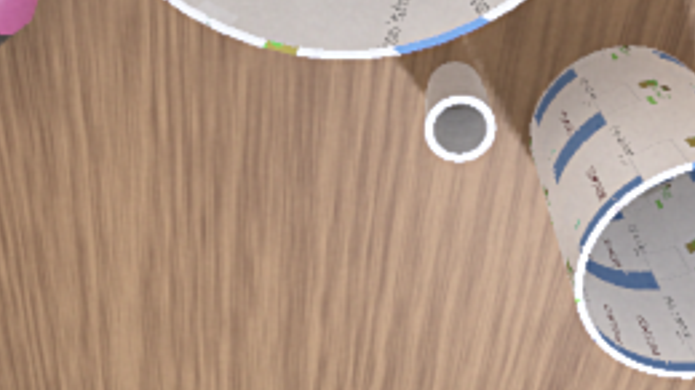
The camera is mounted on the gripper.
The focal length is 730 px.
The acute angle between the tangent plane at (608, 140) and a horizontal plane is 89 deg.
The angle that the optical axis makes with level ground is 62 deg.
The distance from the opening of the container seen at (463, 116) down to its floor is 5 centimetres.
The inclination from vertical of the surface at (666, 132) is 1 deg.
